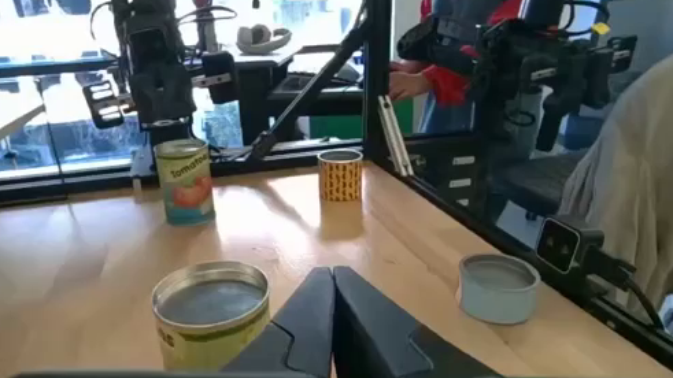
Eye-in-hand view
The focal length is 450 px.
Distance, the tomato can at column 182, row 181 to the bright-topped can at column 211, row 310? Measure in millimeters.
337
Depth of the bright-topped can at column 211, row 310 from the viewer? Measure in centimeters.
24.1
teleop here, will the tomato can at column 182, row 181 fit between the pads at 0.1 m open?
Yes
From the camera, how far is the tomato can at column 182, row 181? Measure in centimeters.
55.4
